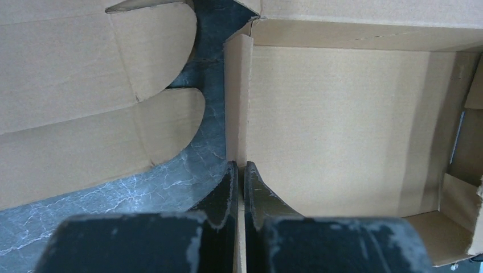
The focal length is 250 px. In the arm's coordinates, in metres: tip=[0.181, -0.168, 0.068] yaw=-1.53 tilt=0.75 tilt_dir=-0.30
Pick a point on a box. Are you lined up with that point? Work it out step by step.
Box: pixel (349, 74)
Spot straight below the gripper: (224, 150)
Offset right in the picture ≈ 0.111 m
Offset up in the picture ≈ 0.060 m
Picture right, in the arm's axes = (cos(yaw), sin(yaw)) = (cos(-1.53), sin(-1.53)) = (0.041, -0.999)
Picture up, in the arm's axes = (-sin(yaw), cos(yaw)) = (0.999, 0.041)
Move = offset right × picture right + offset up × picture up = 0.111 × (0.041, -0.999) + 0.060 × (0.999, 0.041) = (0.064, -0.108) m
Goal = tip + move = (0.181, -0.168) + (0.064, -0.108) = (0.245, -0.276) m
Length of the move = √(0.064² + (-0.108)²) = 0.126 m
Lined up (within 0.02 m)? 0.126 ≥ 0.02, so no
